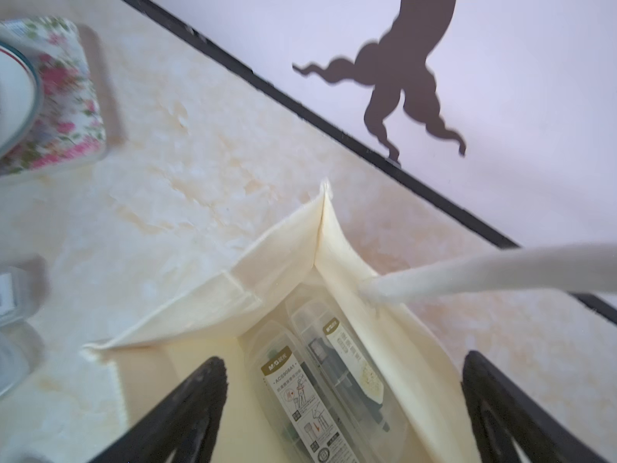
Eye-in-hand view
After a quarter turn to the right, which edge would the floral tray @ column 64, row 139 be closer to, the top or bottom? top
Mirror this picture across its vertical midline: is the canvas bag @ column 193, row 328 now right or left of centre? right
